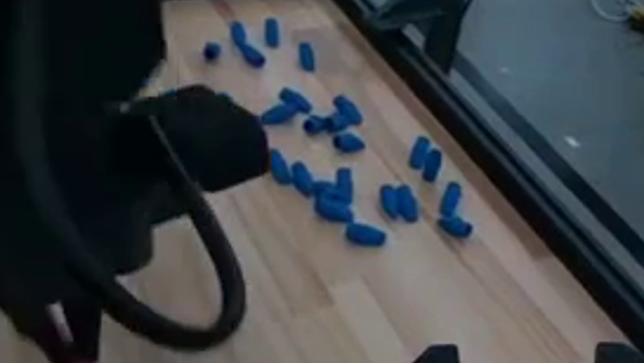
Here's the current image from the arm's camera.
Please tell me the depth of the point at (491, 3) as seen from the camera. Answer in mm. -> Around 2614 millimeters
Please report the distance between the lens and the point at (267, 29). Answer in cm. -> Around 63.7 centimeters
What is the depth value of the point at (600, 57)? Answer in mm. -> Around 2435 millimeters
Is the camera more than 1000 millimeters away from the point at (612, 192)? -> Yep
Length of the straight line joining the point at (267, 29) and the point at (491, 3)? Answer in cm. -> Around 213.1 centimeters
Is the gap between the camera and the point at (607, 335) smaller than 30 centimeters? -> Nope
